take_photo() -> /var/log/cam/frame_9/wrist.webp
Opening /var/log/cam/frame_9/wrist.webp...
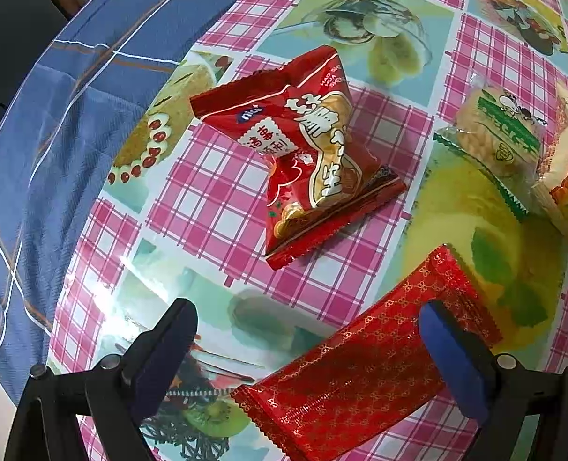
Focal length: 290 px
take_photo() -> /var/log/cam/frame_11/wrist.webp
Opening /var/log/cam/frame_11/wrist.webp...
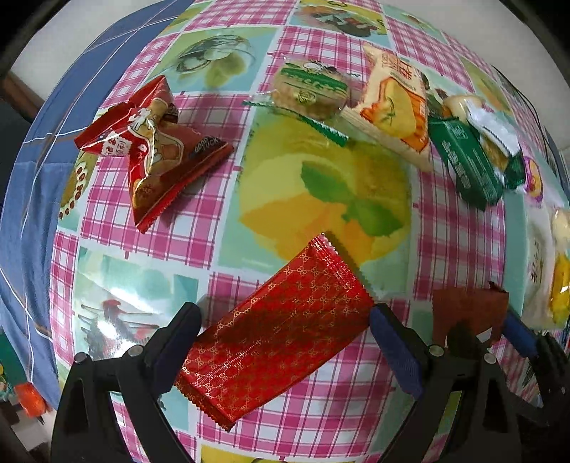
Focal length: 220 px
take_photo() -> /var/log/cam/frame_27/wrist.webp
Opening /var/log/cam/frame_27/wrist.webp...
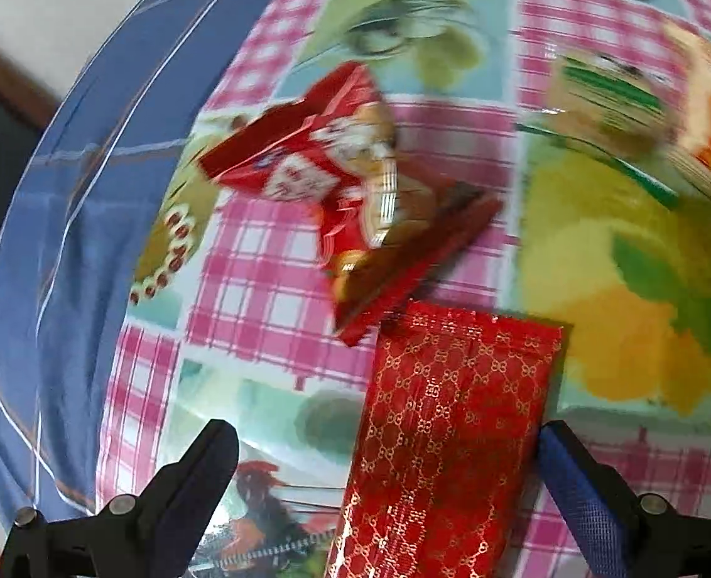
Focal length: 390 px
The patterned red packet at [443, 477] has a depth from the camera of 105 millimeters.
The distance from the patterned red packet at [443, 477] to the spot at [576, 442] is 41 millimeters.
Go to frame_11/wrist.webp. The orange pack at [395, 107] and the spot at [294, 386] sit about 169 millimeters from each other.
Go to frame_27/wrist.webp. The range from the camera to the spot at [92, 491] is 150 millimeters.
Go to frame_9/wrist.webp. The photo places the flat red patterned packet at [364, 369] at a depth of 109 millimeters.
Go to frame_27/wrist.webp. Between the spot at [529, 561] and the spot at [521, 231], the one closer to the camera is the spot at [529, 561].
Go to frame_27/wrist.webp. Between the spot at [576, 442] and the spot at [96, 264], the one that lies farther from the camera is the spot at [96, 264].
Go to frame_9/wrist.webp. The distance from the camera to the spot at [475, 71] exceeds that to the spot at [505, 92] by 26 millimeters.
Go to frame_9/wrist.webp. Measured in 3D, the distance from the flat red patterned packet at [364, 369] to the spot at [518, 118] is 149 millimeters.
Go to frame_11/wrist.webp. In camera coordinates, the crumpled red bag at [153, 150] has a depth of 84 millimeters.
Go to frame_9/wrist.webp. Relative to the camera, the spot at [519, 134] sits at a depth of 104 millimeters.
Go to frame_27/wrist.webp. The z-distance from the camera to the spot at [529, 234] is 125 millimeters.
